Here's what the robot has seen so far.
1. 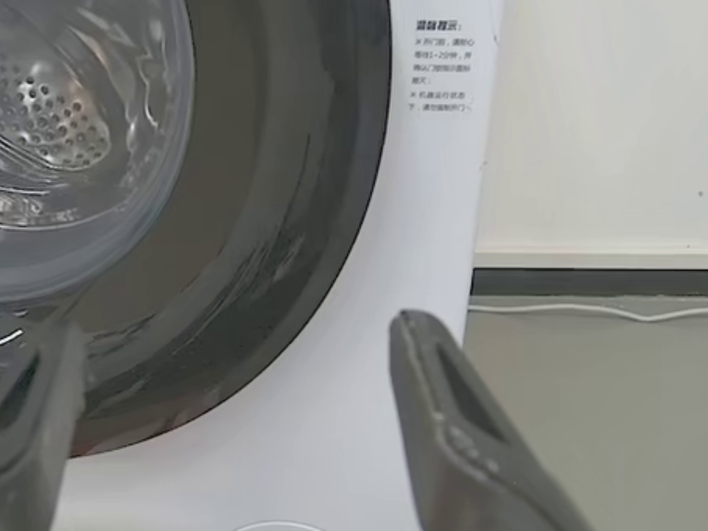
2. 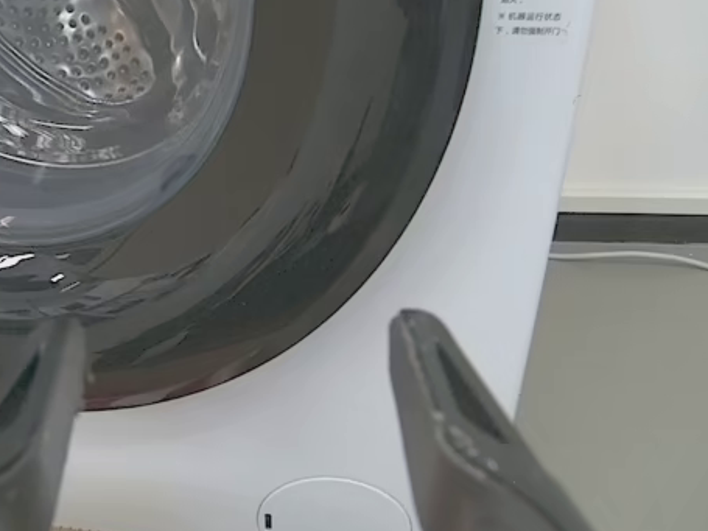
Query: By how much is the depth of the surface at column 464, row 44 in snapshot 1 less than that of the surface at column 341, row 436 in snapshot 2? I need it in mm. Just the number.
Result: 113
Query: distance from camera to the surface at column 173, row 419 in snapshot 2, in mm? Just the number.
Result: 490
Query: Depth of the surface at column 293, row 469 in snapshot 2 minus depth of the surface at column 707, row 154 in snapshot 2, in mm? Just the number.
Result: -405
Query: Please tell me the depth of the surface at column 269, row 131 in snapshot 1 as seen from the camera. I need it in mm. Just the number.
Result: 360
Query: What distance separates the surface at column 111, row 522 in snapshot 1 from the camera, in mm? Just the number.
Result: 536
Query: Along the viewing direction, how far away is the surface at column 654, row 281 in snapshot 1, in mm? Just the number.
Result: 1021
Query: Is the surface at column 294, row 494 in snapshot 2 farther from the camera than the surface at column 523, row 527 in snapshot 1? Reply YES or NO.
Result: YES
